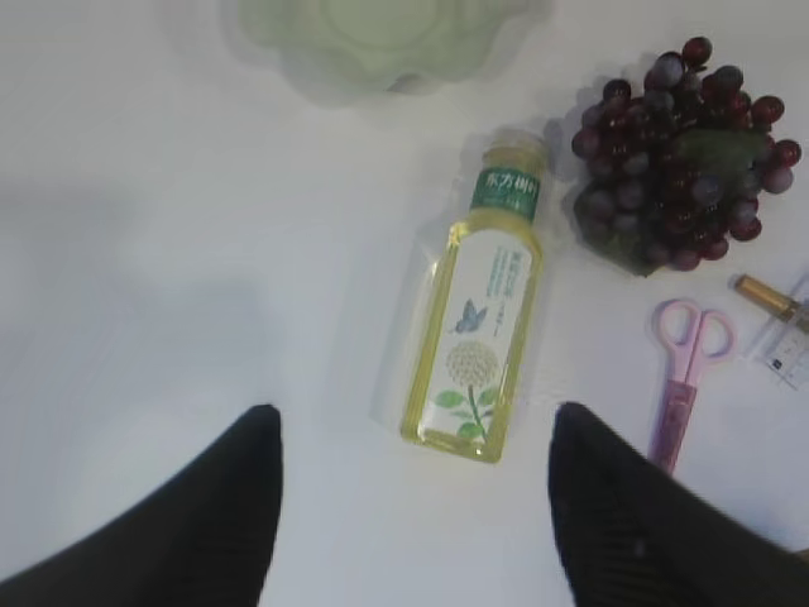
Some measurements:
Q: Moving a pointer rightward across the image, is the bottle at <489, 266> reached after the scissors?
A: No.
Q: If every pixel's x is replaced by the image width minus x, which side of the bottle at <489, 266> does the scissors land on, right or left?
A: Left.
